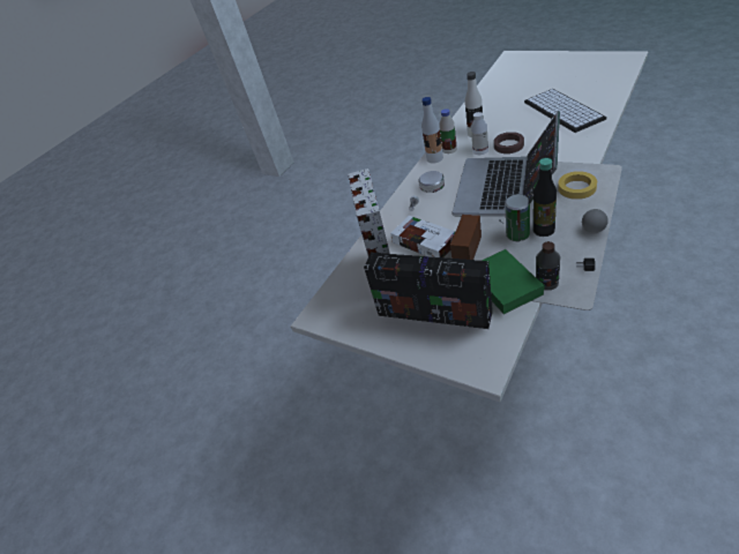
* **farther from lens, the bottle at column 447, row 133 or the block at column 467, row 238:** the bottle
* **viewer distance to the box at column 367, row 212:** 1.2 metres
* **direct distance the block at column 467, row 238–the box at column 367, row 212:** 0.3 metres
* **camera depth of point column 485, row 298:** 1.2 metres
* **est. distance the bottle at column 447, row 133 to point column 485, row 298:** 0.8 metres
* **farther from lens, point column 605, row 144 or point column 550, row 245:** point column 605, row 144
